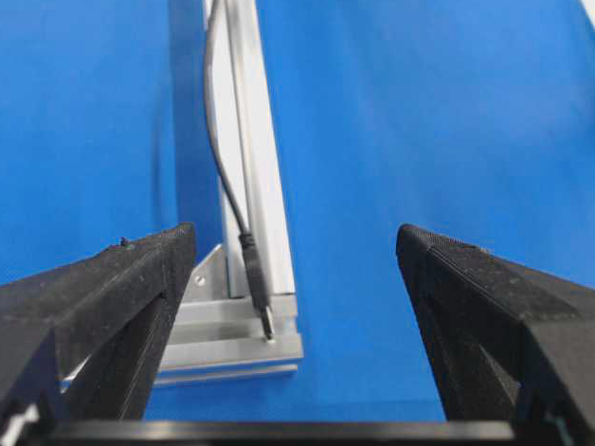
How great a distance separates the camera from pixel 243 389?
281mm

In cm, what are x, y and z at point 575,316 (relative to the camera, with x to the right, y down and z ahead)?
(4.0, 1.3, 8.6)

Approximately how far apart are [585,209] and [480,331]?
303 millimetres

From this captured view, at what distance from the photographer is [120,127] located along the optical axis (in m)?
0.343

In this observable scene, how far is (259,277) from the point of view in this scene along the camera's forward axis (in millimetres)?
273

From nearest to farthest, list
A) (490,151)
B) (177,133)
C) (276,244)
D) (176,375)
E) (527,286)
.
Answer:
1. (527,286)
2. (176,375)
3. (276,244)
4. (177,133)
5. (490,151)

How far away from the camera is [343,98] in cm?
38.1

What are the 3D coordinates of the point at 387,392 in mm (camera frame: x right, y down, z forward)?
(44, 82, 292)

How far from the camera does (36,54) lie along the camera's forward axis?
0.360 meters

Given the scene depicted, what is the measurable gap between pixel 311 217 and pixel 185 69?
4.97 inches

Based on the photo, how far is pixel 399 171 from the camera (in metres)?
0.359

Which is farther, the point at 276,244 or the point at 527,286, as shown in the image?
the point at 276,244

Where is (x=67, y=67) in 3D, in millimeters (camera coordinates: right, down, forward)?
(-138, -93, 358)

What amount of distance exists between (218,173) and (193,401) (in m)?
0.112

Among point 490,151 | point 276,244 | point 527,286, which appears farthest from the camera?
point 490,151

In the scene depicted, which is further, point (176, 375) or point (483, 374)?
point (176, 375)

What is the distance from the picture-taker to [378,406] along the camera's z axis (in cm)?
28.8

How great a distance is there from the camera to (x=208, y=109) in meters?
0.327

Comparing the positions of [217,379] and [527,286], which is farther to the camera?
[217,379]

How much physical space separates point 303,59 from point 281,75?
2.1 centimetres

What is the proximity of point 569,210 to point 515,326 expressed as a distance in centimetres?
30.8

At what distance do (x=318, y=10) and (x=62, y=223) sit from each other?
9.03 inches

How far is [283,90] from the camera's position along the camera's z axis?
377 millimetres
